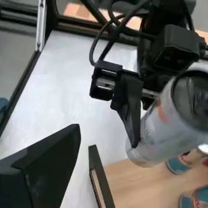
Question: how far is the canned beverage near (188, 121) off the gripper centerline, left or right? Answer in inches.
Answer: right by 1.3 inches

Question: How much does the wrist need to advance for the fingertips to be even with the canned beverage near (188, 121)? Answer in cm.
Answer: 2.8 centimetres

